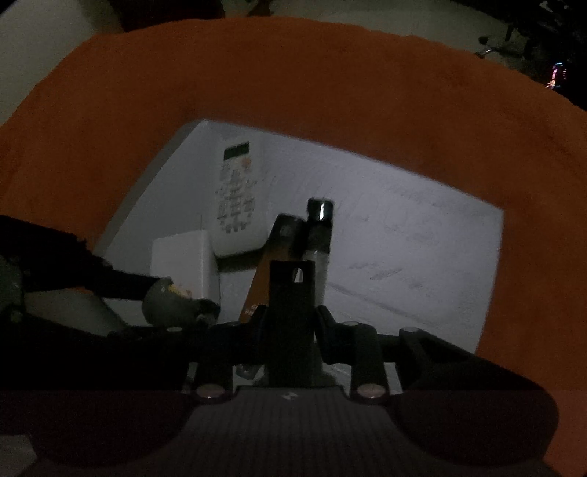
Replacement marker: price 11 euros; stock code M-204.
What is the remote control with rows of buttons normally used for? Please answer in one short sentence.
It is normally used to operate an appliance from a distance.
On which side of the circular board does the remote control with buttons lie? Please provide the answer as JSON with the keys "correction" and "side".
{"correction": "The board is not circular; it has straight edges and appears rectangular.", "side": "left"}
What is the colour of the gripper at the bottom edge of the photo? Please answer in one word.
Black
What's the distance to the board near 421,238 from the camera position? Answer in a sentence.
Measured from the camera, the board near 421,238 is 20.4 centimeters away.
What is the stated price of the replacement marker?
11 euros
